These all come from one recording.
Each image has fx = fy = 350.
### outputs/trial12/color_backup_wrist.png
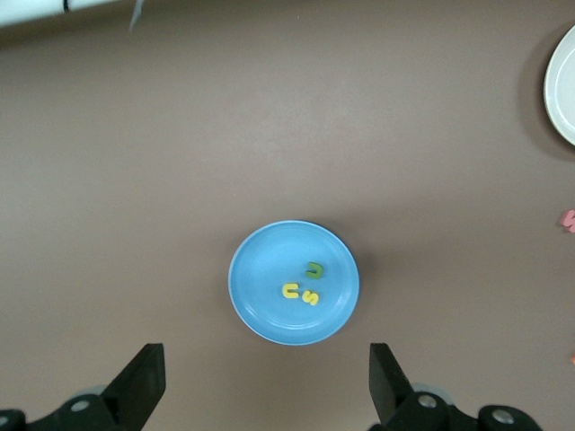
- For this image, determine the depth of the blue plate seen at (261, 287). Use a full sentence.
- The z-distance from the camera to the blue plate seen at (261, 287) is 55.0 centimetres.
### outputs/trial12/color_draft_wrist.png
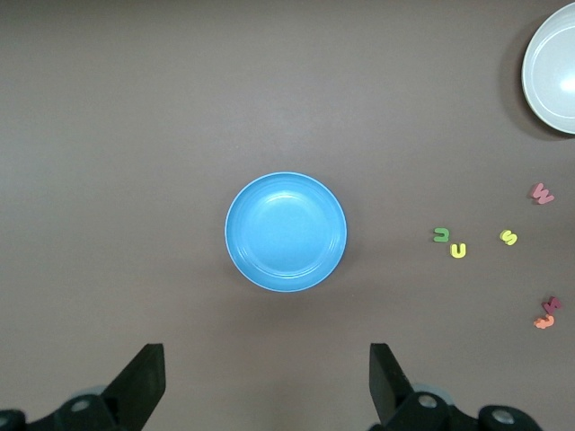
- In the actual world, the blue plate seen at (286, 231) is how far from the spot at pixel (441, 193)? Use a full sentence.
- The segment joining the blue plate seen at (286, 231) and the spot at pixel (441, 193) has a length of 26.4 centimetres.
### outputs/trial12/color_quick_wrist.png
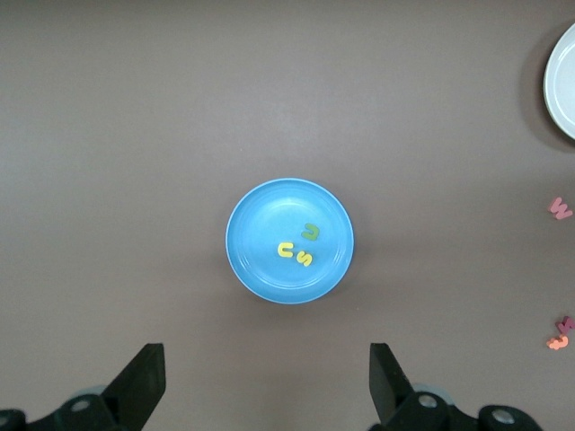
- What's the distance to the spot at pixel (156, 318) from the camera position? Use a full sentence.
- The depth at the spot at pixel (156, 318) is 58.3 centimetres.
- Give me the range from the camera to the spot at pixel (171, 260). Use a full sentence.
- The spot at pixel (171, 260) has a depth from the camera of 57.0 centimetres.
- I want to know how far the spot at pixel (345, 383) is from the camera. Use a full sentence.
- The camera is separated from the spot at pixel (345, 383) by 58.7 centimetres.
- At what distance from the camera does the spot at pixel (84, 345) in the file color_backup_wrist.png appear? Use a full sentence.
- The distance from the camera to the spot at pixel (84, 345) in the file color_backup_wrist.png is 58.6 centimetres.
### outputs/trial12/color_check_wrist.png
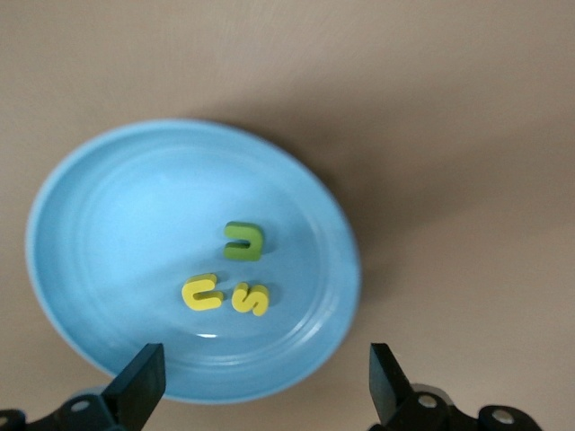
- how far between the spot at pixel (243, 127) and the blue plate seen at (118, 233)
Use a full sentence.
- The blue plate seen at (118, 233) lies at a distance from the spot at pixel (243, 127) of about 10.4 centimetres.
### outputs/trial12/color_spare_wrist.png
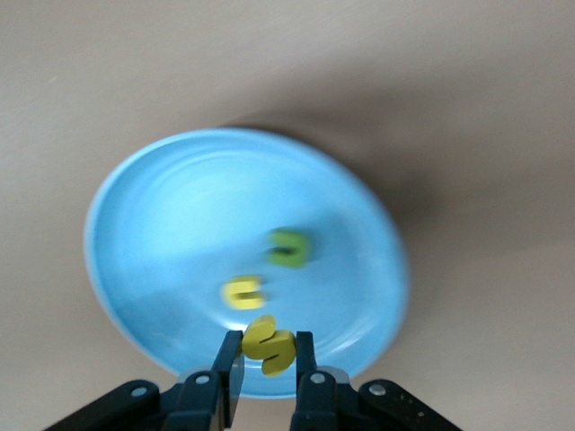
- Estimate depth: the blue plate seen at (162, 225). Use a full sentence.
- In this image, the depth of the blue plate seen at (162, 225) is roughly 22.5 centimetres.
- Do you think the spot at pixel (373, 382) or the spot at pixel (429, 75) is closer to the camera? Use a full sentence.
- From the camera's viewpoint, the closer of the spot at pixel (373, 382) and the spot at pixel (429, 75) is the spot at pixel (373, 382).
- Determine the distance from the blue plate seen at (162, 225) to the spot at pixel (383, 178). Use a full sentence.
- Taking depth into account, the blue plate seen at (162, 225) and the spot at pixel (383, 178) are 14.1 centimetres apart.
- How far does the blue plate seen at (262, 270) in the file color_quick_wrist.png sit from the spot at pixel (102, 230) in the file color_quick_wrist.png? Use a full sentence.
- distance from the spot at pixel (102, 230) in the file color_quick_wrist.png to the blue plate seen at (262, 270) in the file color_quick_wrist.png is roughly 27.0 centimetres
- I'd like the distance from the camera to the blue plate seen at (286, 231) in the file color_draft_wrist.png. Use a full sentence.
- The blue plate seen at (286, 231) in the file color_draft_wrist.png appears at a camera distance of 58.4 centimetres.
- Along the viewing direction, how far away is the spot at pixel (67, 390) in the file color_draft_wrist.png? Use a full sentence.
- The spot at pixel (67, 390) in the file color_draft_wrist.png sits 63.2 centimetres from the camera.
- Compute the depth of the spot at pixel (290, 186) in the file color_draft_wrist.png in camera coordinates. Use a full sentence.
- Along the camera's viewing axis, the spot at pixel (290, 186) in the file color_draft_wrist.png is 57.3 centimetres out.
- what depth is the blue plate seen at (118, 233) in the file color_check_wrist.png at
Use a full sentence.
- The distance from the camera to the blue plate seen at (118, 233) in the file color_check_wrist.png comes out to 21.8 centimetres.
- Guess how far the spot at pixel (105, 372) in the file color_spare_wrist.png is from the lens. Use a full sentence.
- The distance from the camera to the spot at pixel (105, 372) in the file color_spare_wrist.png comes out to 30.4 centimetres.
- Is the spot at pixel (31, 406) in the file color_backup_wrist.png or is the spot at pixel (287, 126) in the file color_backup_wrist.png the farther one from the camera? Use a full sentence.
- From the camera's viewpoint, the farther of the spot at pixel (31, 406) in the file color_backup_wrist.png and the spot at pixel (287, 126) in the file color_backup_wrist.png is the spot at pixel (31, 406) in the file color_backup_wrist.png.
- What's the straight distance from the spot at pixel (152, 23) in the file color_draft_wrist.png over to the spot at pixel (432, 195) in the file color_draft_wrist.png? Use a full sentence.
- The 3D distance between the spot at pixel (152, 23) in the file color_draft_wrist.png and the spot at pixel (432, 195) in the file color_draft_wrist.png comes to 53.4 centimetres.
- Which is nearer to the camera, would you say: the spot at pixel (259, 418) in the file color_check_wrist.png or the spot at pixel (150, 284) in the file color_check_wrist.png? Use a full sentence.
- Between the spot at pixel (150, 284) in the file color_check_wrist.png and the spot at pixel (259, 418) in the file color_check_wrist.png, the nearer to the camera turns out to be the spot at pixel (150, 284) in the file color_check_wrist.png.
